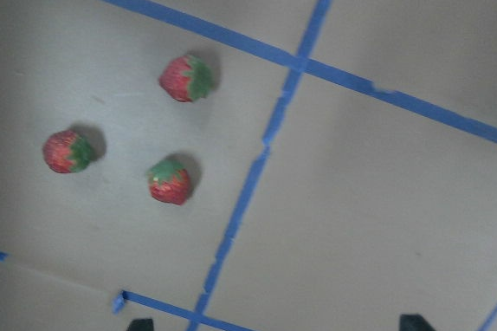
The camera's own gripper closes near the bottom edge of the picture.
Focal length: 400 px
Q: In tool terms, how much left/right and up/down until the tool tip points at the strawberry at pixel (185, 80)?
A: Left by 2.0 inches and up by 4.4 inches
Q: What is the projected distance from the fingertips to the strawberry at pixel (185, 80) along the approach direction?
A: Approximately 4.3 inches
